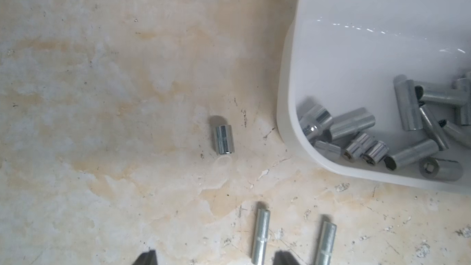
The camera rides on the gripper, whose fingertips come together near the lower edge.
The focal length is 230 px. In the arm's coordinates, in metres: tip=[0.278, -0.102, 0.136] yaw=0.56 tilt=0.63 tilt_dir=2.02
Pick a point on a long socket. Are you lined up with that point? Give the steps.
Long socket: pixel (260, 235)
Going straight down, the gripper lands at: (210, 212)
Gap right in the image: about 0.046 m
Gap up in the image: about -0.021 m
Image right, in the arm's axes = (cos(yaw), sin(yaw)) = (cos(0.56), sin(0.56)) = (0.847, 0.531)
Image up, in the arm's axes = (-sin(yaw), cos(yaw)) = (-0.531, 0.847)
Move = gap right * image right + gap up * image up = 0.046 * (0.847, 0.531) + (-0.021) * (-0.531, 0.847) = (0.050, 0.007) m
Goal = tip + move = (0.278, -0.102) + (0.050, 0.007) = (0.328, -0.095) m
Length of the move = sqrt(0.050^2 + 0.007^2) = 0.050 m
Lined up (within 0.02 m)? 0.050 >= 0.02, so no
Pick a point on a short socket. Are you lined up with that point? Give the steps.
Short socket: pixel (224, 139)
Going straight down, the gripper lands at: (210, 212)
Gap right in the image: about 0.012 m
Gap up in the image: about 0.062 m
Image right, in the arm's axes = (cos(yaw), sin(yaw)) = (cos(0.56), sin(0.56)) = (0.847, 0.531)
Image up, in the arm's axes = (-sin(yaw), cos(yaw)) = (-0.531, 0.847)
Move = gap right * image right + gap up * image up = 0.012 * (0.847, 0.531) + 0.062 * (-0.531, 0.847) = (-0.023, 0.059) m
Goal = tip + move = (0.278, -0.102) + (-0.023, 0.059) = (0.255, -0.043) m
Length of the move = sqrt((-0.023)^2 + 0.059^2) = 0.063 m
Lined up (within 0.02 m)? 0.063 >= 0.02, so no
